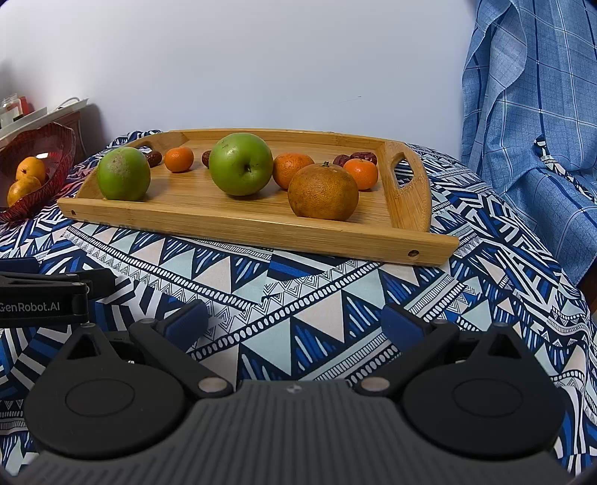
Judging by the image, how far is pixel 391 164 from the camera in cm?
30.4

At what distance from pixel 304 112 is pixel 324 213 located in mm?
449

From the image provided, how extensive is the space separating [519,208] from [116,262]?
0.60 meters

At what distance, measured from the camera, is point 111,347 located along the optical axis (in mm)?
64

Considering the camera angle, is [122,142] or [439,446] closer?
[439,446]

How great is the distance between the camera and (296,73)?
509mm

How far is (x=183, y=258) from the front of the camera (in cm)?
19.3

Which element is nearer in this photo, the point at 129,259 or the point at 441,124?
the point at 129,259

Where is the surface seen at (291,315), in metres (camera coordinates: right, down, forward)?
(-0.002, 0.045, 0.157)

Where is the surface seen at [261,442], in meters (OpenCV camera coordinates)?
(-0.006, 0.037, 0.040)

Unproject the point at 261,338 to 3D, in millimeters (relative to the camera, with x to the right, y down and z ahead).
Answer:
(-18, 54, 145)

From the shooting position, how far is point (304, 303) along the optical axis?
0.539 feet

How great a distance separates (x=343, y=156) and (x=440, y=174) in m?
0.18

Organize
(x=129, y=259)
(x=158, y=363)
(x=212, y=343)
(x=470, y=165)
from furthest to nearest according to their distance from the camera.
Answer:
1. (x=470, y=165)
2. (x=129, y=259)
3. (x=212, y=343)
4. (x=158, y=363)

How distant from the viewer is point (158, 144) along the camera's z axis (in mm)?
361

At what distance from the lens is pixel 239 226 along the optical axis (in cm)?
19.0

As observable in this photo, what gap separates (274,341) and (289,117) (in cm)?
53.0

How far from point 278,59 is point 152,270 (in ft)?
1.67

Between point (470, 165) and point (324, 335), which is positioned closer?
point (324, 335)

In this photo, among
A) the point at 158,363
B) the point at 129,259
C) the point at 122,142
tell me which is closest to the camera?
the point at 158,363

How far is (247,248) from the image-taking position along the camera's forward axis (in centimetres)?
20.2

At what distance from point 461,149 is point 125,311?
700mm

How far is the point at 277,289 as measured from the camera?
0.566 feet
